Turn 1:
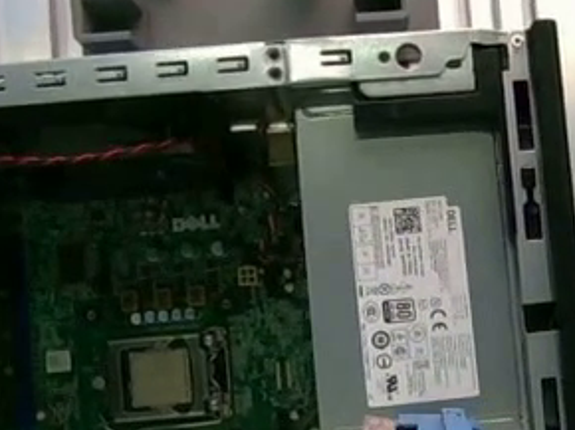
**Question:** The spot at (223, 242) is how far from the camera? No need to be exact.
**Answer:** 446mm.

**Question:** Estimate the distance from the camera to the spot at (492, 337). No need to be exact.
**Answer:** 288mm.

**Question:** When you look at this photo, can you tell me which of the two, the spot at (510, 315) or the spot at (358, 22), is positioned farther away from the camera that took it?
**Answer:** The spot at (358, 22).

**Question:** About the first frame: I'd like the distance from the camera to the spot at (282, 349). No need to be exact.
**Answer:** 437mm.

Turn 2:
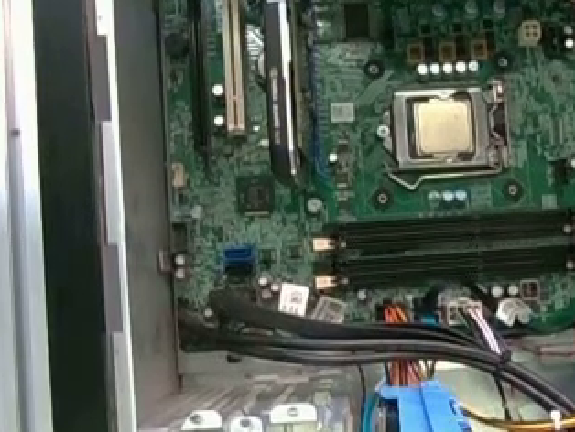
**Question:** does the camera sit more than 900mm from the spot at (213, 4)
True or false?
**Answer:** False.

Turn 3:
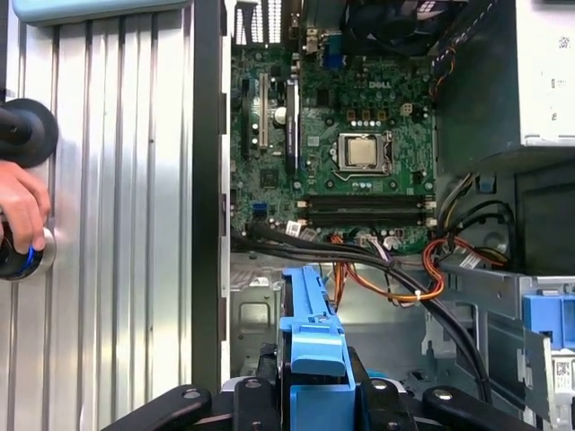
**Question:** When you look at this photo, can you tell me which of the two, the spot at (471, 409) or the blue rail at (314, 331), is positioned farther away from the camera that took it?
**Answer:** The blue rail at (314, 331).

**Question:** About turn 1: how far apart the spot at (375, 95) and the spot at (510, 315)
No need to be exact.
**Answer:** 97mm.

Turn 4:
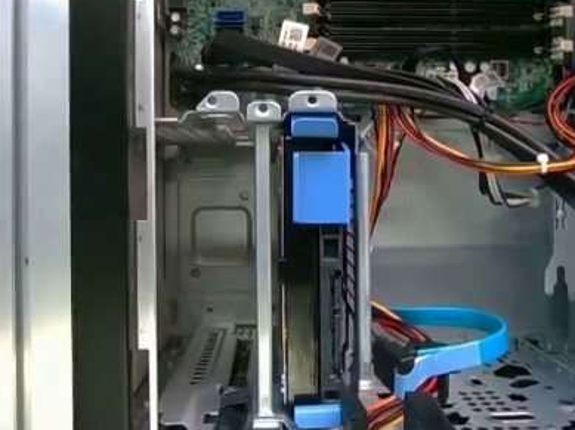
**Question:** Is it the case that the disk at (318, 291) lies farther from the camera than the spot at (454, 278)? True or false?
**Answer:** False.

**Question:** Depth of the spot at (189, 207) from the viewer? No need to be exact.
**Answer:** 366mm.

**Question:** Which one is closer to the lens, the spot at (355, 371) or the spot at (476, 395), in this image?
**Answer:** The spot at (355, 371).

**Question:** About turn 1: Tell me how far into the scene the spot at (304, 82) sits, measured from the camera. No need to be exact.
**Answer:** 295mm.

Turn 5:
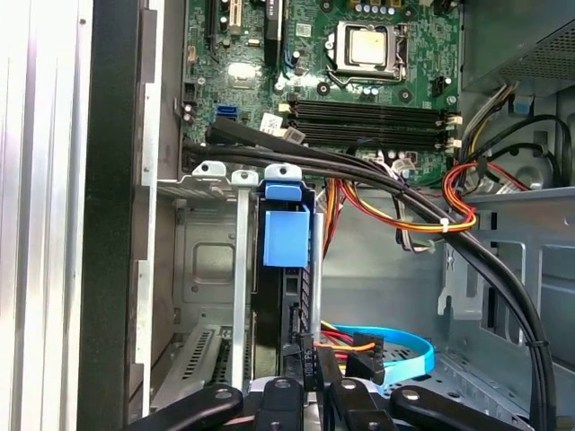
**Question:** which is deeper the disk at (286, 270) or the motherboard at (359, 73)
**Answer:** The motherboard.

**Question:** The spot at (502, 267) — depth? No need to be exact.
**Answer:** 220mm.

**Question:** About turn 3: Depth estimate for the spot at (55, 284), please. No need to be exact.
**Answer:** 418mm.

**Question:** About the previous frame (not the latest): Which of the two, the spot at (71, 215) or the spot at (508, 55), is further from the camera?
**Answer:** The spot at (508, 55).

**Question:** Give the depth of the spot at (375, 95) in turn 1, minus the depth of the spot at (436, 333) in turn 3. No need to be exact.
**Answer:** -80mm.

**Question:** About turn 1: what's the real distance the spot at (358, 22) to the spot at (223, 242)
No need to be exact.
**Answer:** 141mm.

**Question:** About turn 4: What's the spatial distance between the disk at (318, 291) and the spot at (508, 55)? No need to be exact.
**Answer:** 217mm.

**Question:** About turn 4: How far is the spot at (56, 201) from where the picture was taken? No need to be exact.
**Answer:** 368mm.

